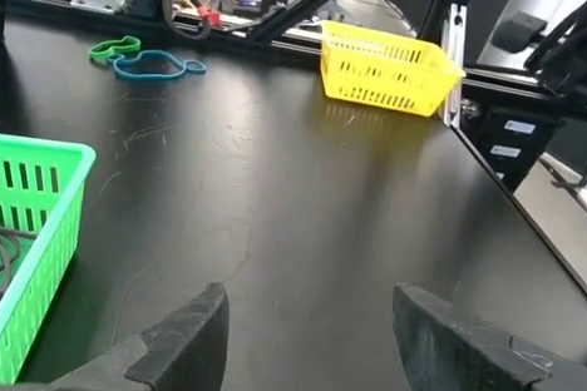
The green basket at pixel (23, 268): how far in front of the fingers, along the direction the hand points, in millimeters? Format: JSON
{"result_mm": 27}

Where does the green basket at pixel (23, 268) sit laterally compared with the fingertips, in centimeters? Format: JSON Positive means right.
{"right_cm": -9.5}

